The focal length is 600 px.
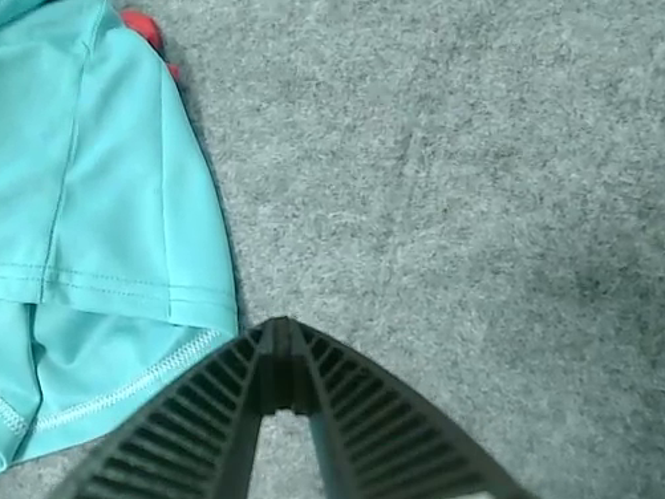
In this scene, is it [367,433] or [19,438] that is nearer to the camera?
[367,433]

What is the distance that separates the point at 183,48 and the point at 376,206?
0.142 meters

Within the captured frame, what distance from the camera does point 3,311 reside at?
284 millimetres

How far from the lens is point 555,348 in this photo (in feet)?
0.784

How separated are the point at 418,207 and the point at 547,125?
0.065 meters

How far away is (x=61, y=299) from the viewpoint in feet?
0.932

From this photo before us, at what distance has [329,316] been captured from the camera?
0.875 ft

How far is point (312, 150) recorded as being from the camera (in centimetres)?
28.6

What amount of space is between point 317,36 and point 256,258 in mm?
115

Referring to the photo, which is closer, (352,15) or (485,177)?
(485,177)

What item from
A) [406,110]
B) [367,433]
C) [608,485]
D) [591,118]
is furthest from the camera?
[406,110]

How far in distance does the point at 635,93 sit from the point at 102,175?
24.4 centimetres

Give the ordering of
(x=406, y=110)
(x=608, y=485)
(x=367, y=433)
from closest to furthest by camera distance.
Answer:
1. (x=367, y=433)
2. (x=608, y=485)
3. (x=406, y=110)

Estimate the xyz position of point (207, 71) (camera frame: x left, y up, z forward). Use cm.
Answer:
(6.6, 9.4, 31.2)

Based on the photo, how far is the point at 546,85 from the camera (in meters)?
0.261

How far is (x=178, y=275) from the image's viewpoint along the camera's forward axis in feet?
0.926

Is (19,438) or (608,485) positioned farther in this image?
(19,438)

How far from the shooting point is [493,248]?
0.253 m

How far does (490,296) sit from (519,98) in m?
0.088

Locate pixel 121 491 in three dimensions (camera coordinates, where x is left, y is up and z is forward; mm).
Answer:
(29, -33, 83)

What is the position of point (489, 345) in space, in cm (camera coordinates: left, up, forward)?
(-6.3, -3.9, 24.5)

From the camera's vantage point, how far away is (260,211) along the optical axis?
287mm

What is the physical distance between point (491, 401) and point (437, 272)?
5.6 centimetres
